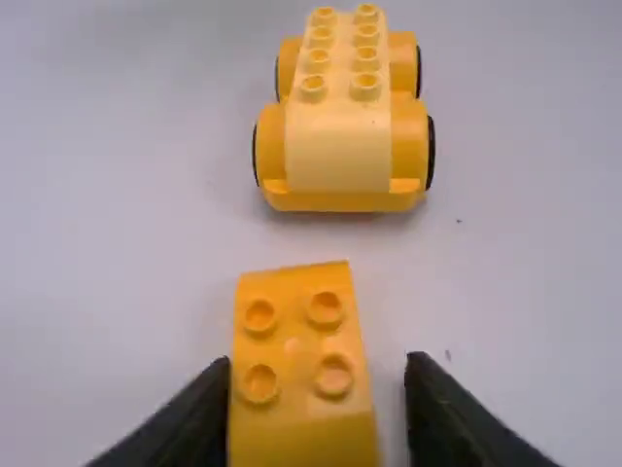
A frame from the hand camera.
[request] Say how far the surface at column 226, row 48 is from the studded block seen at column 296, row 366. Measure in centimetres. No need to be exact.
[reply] Approx. 20 cm.
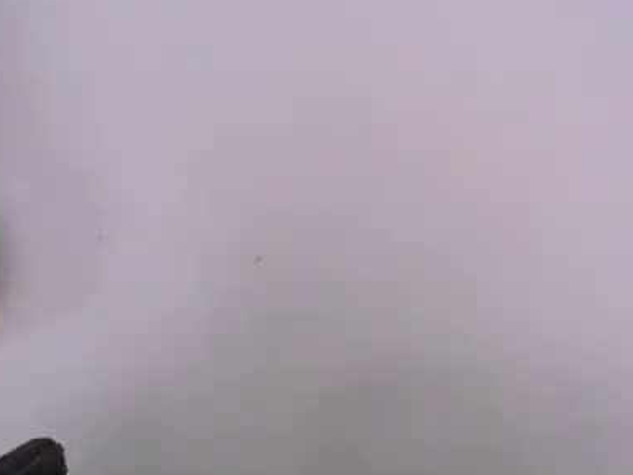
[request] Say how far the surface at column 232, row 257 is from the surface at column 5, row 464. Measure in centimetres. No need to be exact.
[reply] Approx. 8 cm.
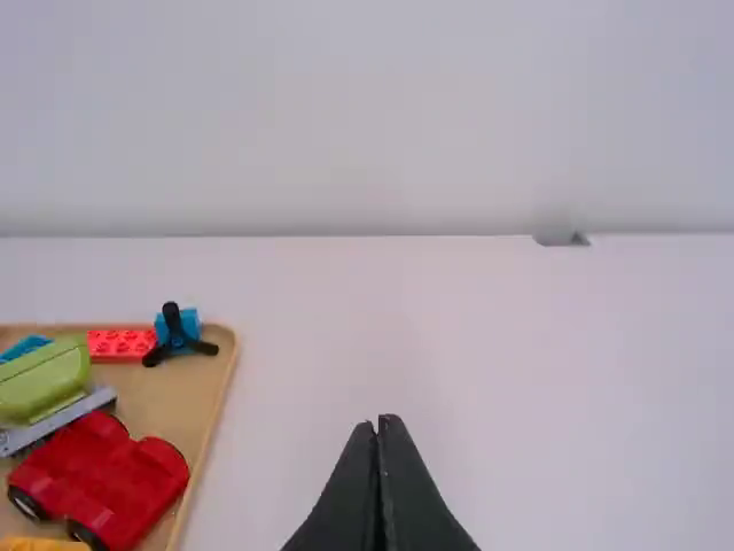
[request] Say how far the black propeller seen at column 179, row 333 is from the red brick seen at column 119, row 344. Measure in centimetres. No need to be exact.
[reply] Approx. 5 cm.
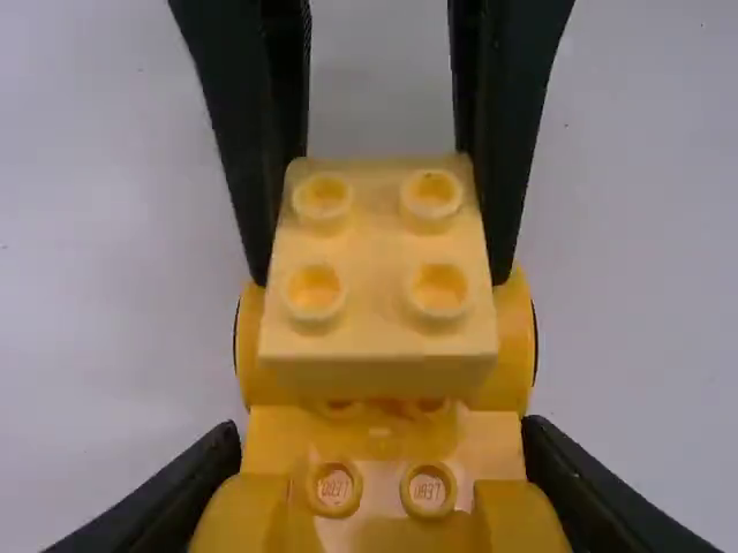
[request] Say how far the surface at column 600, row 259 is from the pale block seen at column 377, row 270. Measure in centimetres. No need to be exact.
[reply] Approx. 9 cm.
